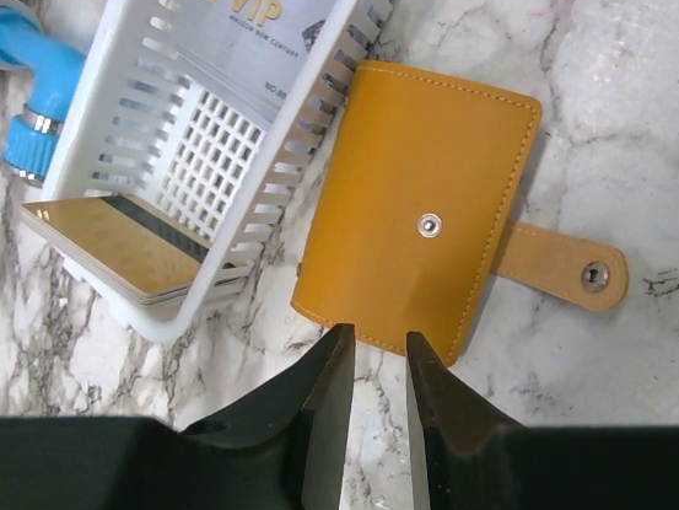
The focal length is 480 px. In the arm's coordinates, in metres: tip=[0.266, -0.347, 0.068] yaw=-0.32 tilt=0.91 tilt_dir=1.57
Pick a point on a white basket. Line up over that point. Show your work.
White basket: at (149, 135)
Going straight down, the gripper lands at: (429, 326)
Offset right in the picture ~ -0.145 m
Offset up in the picture ~ 0.092 m
Picture right, in the arm's axes = (cos(yaw), sin(yaw)) = (cos(-0.32), sin(-0.32)) = (0.949, -0.315)
Picture up, in the arm's axes = (-sin(yaw), cos(yaw)) = (0.315, 0.949)
Move = offset right * picture right + offset up * picture up = -0.145 * (0.949, -0.315) + 0.092 * (0.315, 0.949) = (-0.109, 0.133) m
Goal = tip + move = (0.266, -0.347) + (-0.109, 0.133) = (0.157, -0.214) m
Length of the move = sqrt((-0.109)**2 + 0.133**2) = 0.172 m
Already lined up (within 0.02 m)? 0.172 >= 0.02, so no
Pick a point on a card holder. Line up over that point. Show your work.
Card holder: at (410, 225)
Going straight down, the gripper lands at: (429, 326)
Offset right in the picture ~ -0.001 m
Offset up in the picture ~ 0.040 m
Picture right, in the arm's axes = (cos(yaw), sin(yaw)) = (cos(-0.32), sin(-0.32)) = (0.949, -0.315)
Picture up, in the arm's axes = (-sin(yaw), cos(yaw)) = (0.315, 0.949)
Move = offset right * picture right + offset up * picture up = -0.001 * (0.949, -0.315) + 0.040 * (0.315, 0.949) = (0.012, 0.038) m
Goal = tip + move = (0.266, -0.347) + (0.012, 0.038) = (0.278, -0.309) m
Length of the move = sqrt(0.012**2 + 0.038**2) = 0.040 m
Already lined up (within 0.02 m)? 0.040 >= 0.02, so no
